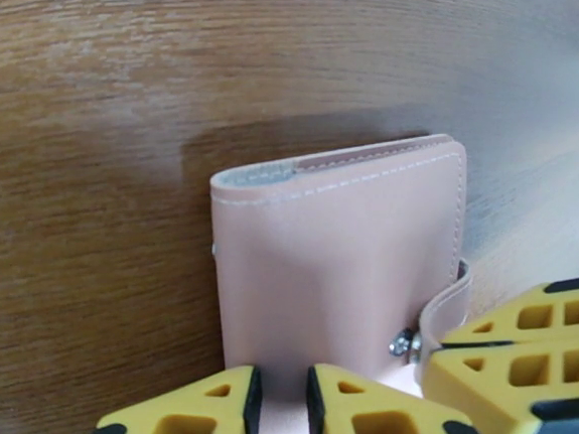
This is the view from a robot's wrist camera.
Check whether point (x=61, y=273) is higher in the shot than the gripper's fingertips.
yes
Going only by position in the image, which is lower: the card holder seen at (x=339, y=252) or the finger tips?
the finger tips
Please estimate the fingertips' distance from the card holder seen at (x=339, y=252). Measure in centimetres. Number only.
3.3
